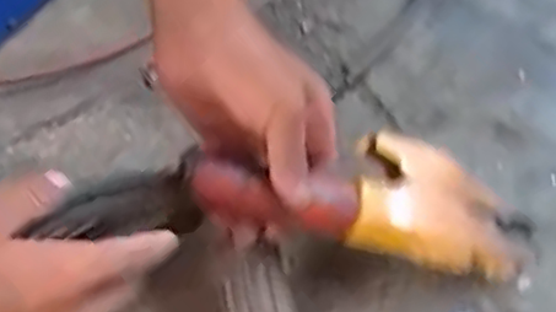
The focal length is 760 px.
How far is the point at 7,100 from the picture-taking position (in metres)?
0.572

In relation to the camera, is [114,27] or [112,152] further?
[114,27]

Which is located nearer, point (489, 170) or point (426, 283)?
point (426, 283)

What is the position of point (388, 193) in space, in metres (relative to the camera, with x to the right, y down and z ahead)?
(0.070, 0.024, 0.482)

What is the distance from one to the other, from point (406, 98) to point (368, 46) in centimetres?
5.8

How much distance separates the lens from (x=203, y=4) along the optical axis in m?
0.389

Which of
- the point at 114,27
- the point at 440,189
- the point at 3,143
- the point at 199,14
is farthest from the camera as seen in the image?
the point at 114,27

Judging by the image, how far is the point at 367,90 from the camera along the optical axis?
0.599 meters

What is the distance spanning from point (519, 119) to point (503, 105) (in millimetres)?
17

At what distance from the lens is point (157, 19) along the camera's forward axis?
1.368 feet

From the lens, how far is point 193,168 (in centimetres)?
43.0

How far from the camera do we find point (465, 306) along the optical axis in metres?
0.500

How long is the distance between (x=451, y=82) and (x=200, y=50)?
26.1 centimetres

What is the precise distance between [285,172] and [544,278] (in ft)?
0.680

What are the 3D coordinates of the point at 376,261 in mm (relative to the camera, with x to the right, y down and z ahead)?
(66, 70, 509)

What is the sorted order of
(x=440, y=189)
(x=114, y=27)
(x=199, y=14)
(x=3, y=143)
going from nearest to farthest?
(x=199, y=14) < (x=440, y=189) < (x=3, y=143) < (x=114, y=27)

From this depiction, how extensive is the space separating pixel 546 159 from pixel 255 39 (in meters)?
0.278

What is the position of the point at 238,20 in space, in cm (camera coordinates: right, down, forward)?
(-2.1, -7.2, 40.4)

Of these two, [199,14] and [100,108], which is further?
[100,108]

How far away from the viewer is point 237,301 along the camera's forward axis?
451 millimetres

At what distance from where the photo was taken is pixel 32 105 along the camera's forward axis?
22.53 inches

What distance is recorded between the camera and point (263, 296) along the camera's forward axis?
0.452 m

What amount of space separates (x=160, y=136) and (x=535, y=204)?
0.917ft
